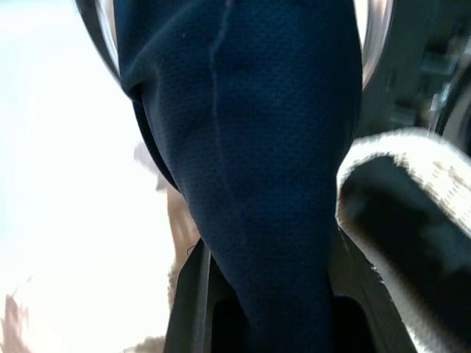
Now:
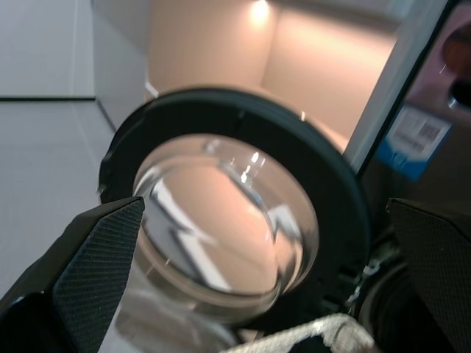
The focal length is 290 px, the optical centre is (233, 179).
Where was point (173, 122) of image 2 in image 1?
out of view
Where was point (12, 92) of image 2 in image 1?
out of view
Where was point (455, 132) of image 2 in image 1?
out of view
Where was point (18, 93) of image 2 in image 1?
out of view
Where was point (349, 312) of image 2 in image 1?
[429, 127]
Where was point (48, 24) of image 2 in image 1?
out of view
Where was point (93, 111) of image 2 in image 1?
out of view
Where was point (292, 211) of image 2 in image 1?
out of view
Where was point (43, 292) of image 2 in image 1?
on the gripper
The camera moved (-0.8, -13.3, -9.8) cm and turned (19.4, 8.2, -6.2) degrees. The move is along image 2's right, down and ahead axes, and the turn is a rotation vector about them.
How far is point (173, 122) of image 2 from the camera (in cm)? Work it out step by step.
Same point in image 1: out of view, so can't triangulate
Depth ≈ 36.8 cm
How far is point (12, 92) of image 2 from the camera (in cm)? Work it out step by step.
Same point in image 1: out of view, so can't triangulate
Depth ≈ 128.8 cm
